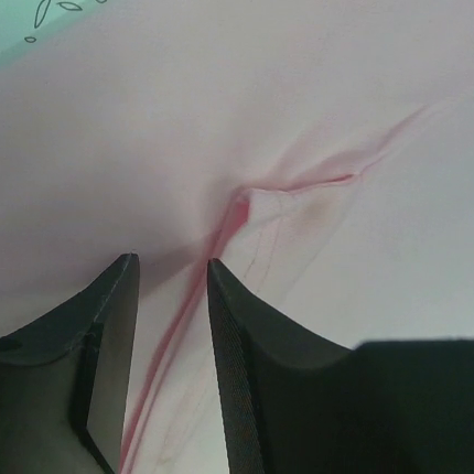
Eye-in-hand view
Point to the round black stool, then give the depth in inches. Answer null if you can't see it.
null
Where along the depth axis is the pink cloth near (292, 181), counting from the camera, in inches? Answer null if you can't see it.
The pink cloth near (292, 181) is at a depth of 6.6 in.
